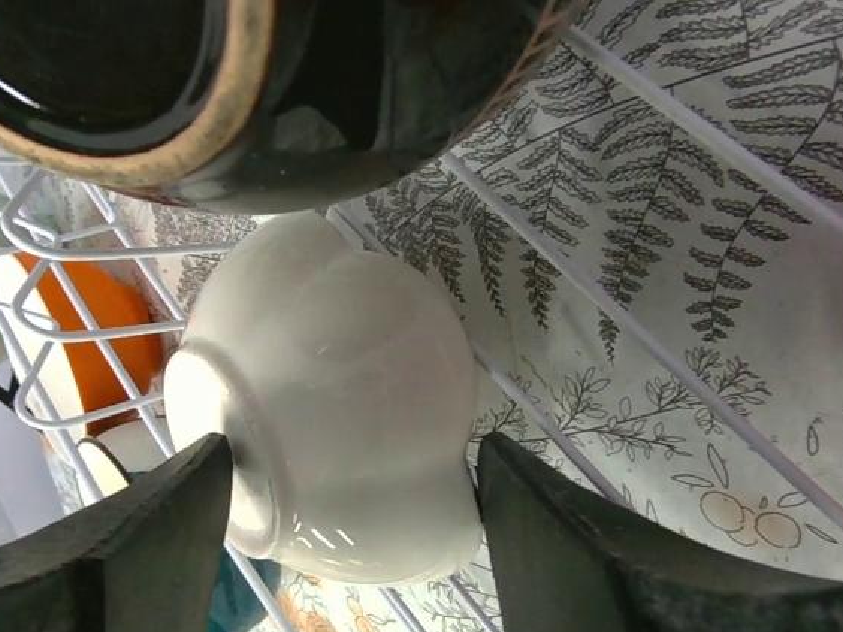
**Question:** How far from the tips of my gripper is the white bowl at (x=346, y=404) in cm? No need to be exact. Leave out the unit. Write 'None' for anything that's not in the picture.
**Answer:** 2

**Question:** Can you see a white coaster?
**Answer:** no

